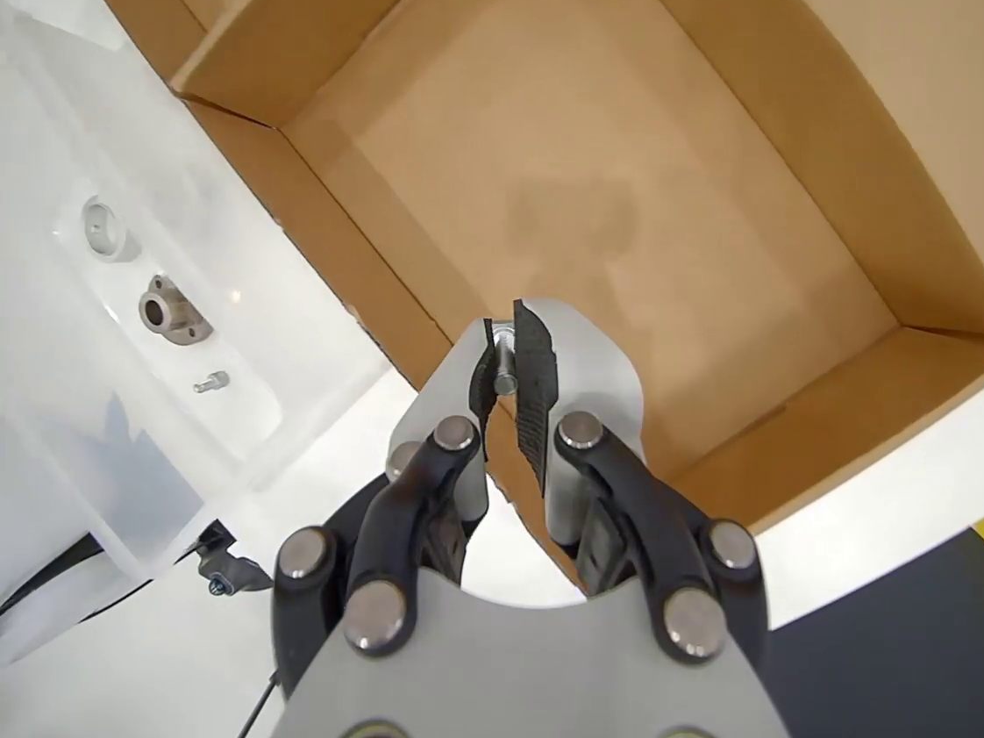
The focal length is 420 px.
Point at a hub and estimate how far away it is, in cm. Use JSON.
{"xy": [169, 311], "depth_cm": 28.0}
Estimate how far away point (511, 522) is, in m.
0.291
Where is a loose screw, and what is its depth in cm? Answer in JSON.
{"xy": [212, 382], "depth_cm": 30.5}
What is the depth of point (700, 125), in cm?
21.4
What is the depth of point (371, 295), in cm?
22.0
